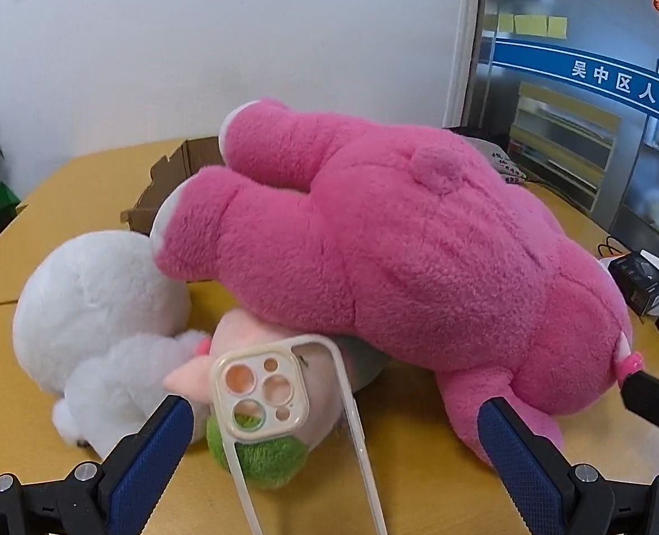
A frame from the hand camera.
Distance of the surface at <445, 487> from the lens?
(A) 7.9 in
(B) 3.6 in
(A) 7.9 in
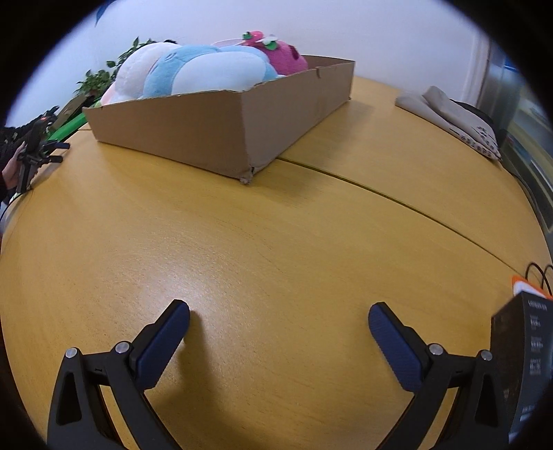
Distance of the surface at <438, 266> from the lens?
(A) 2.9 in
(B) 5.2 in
(B) 5.2 in
